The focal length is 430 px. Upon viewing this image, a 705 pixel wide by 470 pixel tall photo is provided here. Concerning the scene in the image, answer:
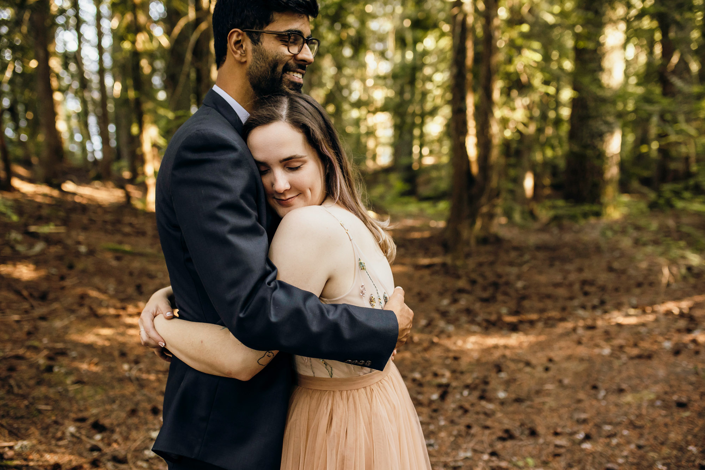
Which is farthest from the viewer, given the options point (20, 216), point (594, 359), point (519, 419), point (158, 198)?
point (20, 216)

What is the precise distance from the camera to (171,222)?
1.49 m

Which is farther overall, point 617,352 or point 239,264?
point 617,352

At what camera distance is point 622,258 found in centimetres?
786

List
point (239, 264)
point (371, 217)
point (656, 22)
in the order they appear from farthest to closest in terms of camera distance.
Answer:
point (656, 22), point (371, 217), point (239, 264)

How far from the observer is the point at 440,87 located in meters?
9.70

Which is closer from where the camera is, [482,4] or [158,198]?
[158,198]

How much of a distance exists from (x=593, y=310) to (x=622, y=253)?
2.49 metres

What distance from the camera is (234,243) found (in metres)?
1.26

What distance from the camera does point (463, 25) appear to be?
7.52 metres

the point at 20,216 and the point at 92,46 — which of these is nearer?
the point at 20,216

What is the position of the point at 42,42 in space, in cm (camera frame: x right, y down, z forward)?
(-685, -424, 940)

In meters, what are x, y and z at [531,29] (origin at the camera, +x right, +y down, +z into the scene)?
(3.60, -4.14, 8.57)

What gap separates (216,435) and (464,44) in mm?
7739

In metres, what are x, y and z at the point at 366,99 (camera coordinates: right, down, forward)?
(0.42, -4.16, 13.12)

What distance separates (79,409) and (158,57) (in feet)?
44.4

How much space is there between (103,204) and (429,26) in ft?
28.9

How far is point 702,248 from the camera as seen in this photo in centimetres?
586

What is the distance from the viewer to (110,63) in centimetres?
2041

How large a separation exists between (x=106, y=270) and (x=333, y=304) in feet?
20.0

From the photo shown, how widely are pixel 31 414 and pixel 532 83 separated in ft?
30.2

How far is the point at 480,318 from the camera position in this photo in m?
6.36

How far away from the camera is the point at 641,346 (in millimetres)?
5121
